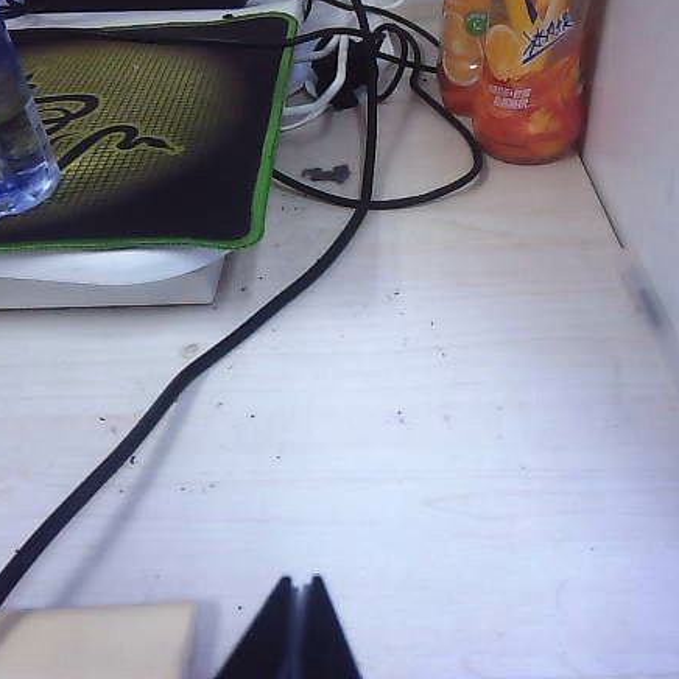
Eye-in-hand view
1. What distance along the pointing axis separates the jaws from the bottle @ column 528, row 117? Tell me briefly.
13.8 in more.
2. How far is the bottle @ column 528, row 117 laterally from where the fingertips are? Tell me briefly.
Roughly 3.8 in to the right for the bottle @ column 528, row 117.
